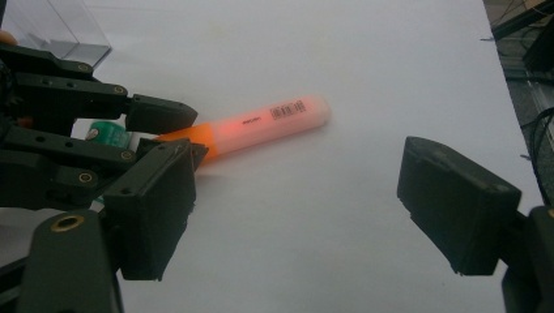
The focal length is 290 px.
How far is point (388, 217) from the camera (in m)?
0.160
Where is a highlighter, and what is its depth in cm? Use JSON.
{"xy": [285, 118], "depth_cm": 18.9}
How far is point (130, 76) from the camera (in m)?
0.256
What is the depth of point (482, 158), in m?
0.176
